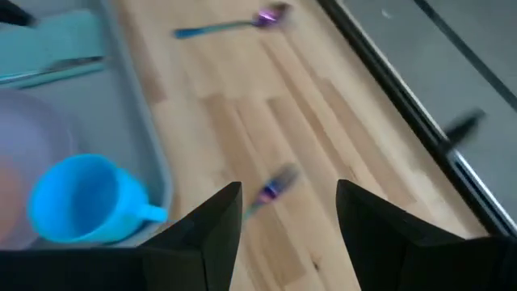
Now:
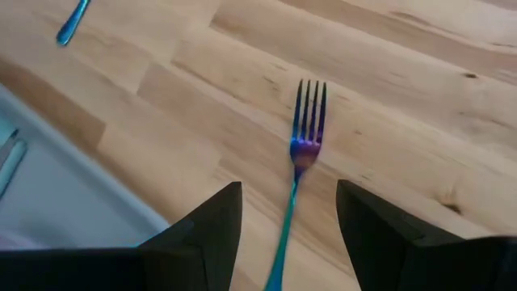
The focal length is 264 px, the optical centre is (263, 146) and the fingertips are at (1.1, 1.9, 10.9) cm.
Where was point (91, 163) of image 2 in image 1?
[147, 111]
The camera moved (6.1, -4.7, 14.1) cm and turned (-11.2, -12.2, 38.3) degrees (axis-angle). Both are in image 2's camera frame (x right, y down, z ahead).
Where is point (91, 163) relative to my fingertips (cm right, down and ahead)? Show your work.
Same point in image 1: (147, 111)
Lens distortion: small
Without the rotation = (147, 111) rotated by (11.2, 12.2, -38.3) degrees = (191, 124)
Shift in x = 191 − 91 = 100 px
Pixels from centre = 191 − 263 = -72 px
Depth = (focal length × move right − pixels from centre × move ahead) / shift = (264 × 6.1 − (-72) × 14.1) / 100 = (1610.4 − (-1015.2)) / 100 = 2625.6 / 100 = 26.3 cm
Right of the camera ≈ -17.3 cm
Down from the camera ≈ 1.7 cm
Offset = (right, down, depth) − fingertips = (-17.3, 1.7, 26.3) − (1.1, 1.9, 10.9) = (-18.4, -0.2, 15.4) cm
Between the fingers? no
